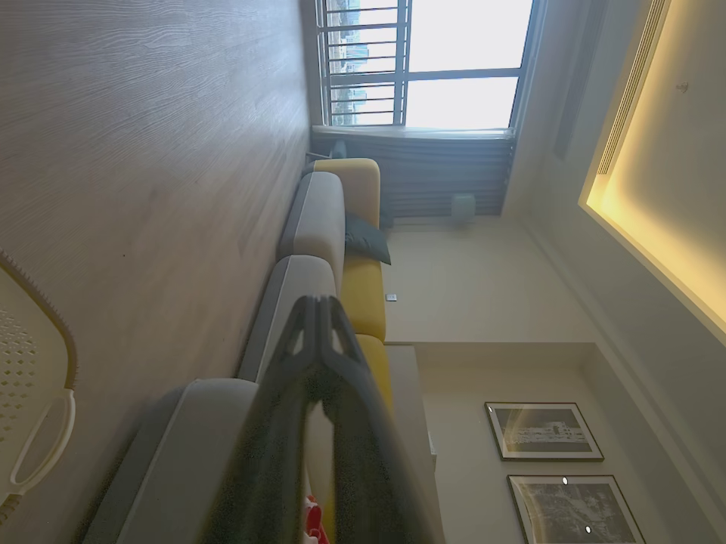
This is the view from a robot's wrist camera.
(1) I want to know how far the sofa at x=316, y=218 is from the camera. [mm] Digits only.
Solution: 2237
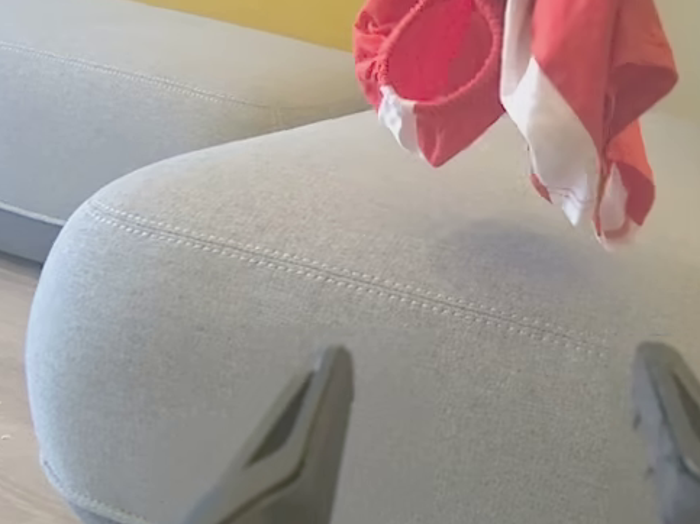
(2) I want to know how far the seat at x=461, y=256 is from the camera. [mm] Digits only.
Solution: 440
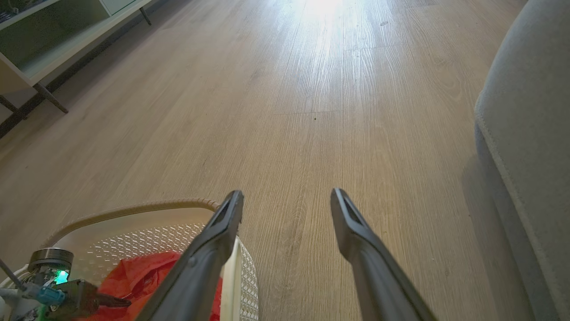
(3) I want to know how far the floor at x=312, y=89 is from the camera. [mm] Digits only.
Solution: 628
